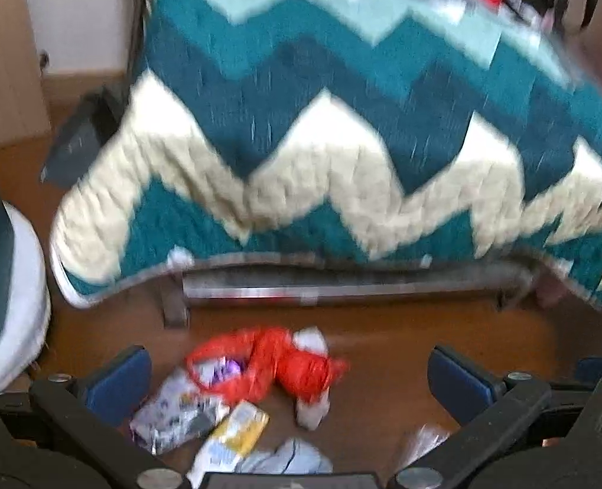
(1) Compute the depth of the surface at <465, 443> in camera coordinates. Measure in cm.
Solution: 7.0cm from the camera.
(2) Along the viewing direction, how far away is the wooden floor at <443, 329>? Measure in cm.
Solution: I'd say 71.7cm.
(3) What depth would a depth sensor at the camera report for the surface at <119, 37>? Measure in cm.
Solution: The camera is 74.2cm from the surface at <119, 37>.
